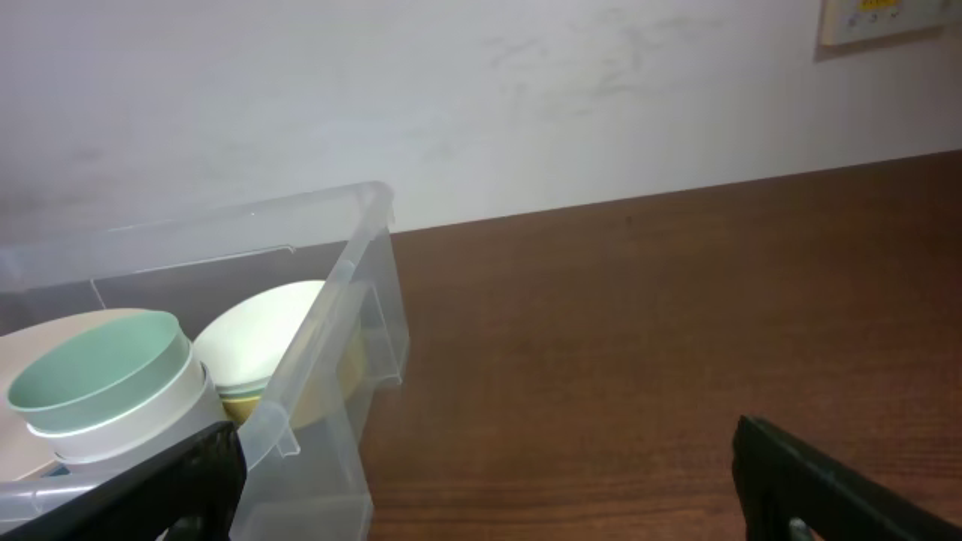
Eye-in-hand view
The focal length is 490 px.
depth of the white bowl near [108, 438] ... 9.8 inches
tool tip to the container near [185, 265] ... 16.9 inches
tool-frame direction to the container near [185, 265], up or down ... down
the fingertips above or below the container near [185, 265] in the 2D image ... below
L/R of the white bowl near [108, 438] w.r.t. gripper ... left
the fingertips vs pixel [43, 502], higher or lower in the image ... higher
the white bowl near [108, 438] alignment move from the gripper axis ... left 7.5 inches; down 4.4 inches
